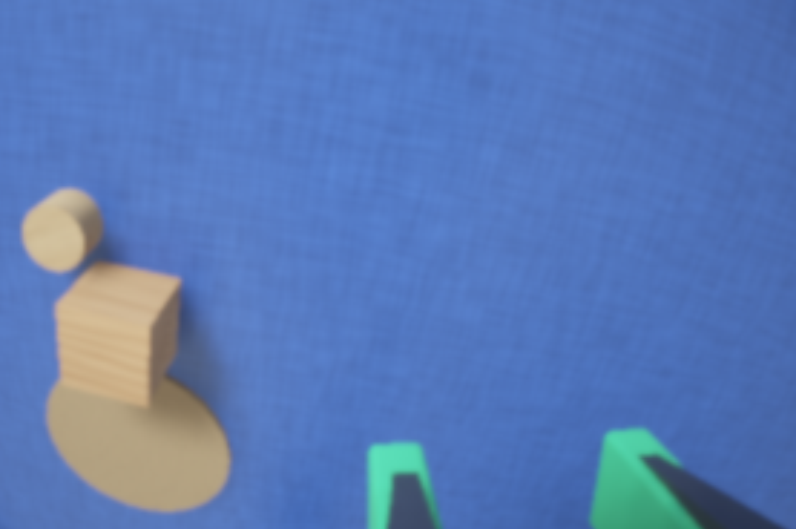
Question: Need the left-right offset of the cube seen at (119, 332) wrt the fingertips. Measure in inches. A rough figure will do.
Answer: Left: 5 in

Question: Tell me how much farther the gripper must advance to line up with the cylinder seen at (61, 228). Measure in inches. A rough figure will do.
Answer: 5 in

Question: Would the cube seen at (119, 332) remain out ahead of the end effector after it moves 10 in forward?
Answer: No

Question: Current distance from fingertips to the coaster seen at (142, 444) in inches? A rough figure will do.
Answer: 10 in

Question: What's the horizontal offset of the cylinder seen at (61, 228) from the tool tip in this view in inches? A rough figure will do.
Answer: Left: 6 in

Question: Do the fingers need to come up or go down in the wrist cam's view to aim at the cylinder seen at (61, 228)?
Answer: Up

